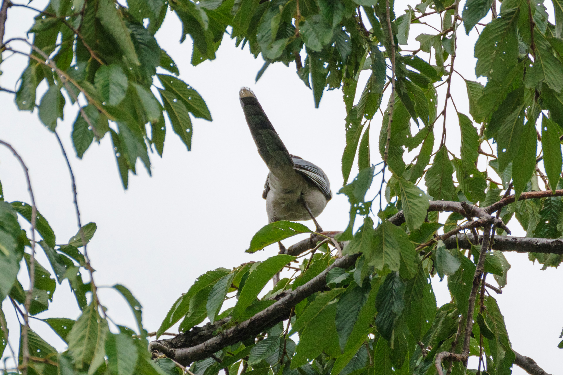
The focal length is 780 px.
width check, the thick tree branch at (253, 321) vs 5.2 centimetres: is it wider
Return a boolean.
False
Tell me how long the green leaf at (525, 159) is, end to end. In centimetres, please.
~9.9 centimetres.
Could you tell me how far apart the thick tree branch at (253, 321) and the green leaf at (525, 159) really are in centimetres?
~47.6 centimetres.
